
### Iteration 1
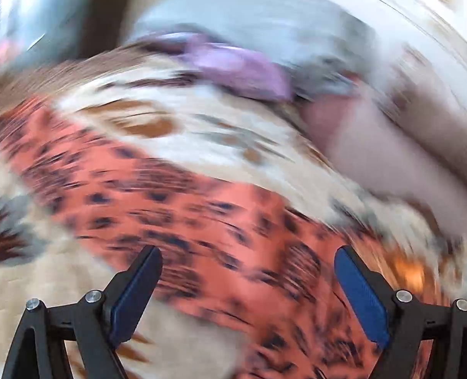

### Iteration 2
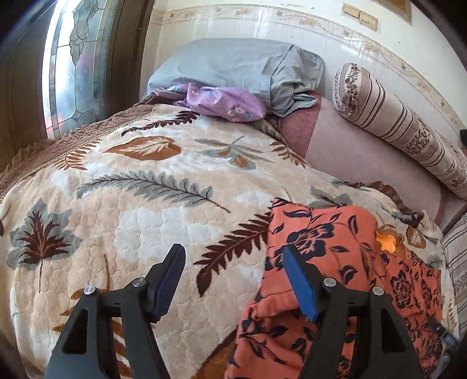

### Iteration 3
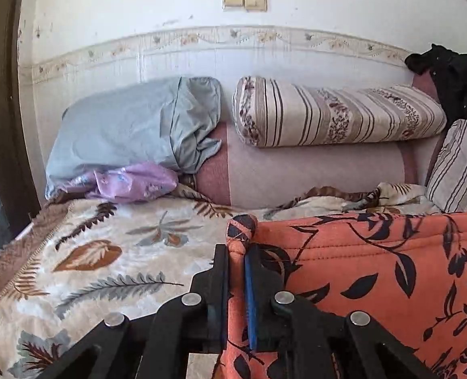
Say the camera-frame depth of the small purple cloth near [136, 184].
61.4 cm

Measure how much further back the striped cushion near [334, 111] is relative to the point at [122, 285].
20.4 cm

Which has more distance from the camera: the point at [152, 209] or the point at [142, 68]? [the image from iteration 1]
the point at [142, 68]

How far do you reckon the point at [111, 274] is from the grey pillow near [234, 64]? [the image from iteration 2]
64.0 cm

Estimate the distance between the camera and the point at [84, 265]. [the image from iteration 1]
16.2 cm

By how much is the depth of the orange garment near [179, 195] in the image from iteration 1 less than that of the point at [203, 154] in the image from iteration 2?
9.8 cm

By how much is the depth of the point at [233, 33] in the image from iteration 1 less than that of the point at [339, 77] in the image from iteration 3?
40.9 cm

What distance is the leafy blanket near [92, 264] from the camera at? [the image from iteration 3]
44.3 cm

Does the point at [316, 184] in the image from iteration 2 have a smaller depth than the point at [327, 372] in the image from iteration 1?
no

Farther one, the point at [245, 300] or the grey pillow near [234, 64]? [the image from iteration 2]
the grey pillow near [234, 64]

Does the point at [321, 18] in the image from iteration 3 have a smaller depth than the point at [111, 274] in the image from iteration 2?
no

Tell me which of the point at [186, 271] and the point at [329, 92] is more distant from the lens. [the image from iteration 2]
the point at [329, 92]

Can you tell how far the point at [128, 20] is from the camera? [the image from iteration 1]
75.0 cm

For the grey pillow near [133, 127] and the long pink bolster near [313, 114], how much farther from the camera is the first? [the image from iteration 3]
12.6 cm

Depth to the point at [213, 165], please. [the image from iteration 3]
72.3 cm

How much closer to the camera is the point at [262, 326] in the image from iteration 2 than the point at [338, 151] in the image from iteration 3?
58.7 cm

